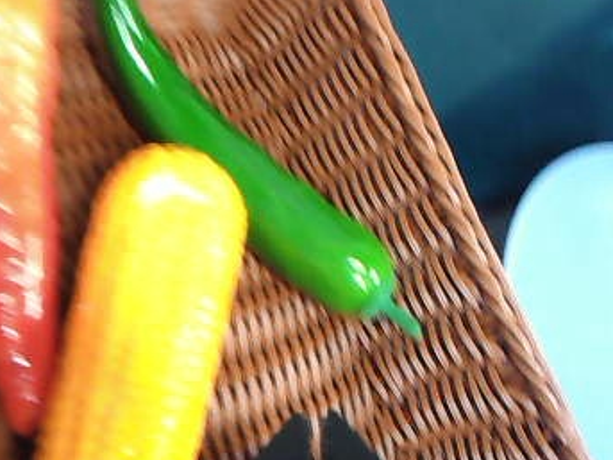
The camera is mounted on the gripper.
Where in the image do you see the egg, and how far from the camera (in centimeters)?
This image doesn't seem to have an egg in it.
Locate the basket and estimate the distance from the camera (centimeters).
(449, 400), 30.2 cm
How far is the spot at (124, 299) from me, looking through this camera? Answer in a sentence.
It's about 23.3 cm away.
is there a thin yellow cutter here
No
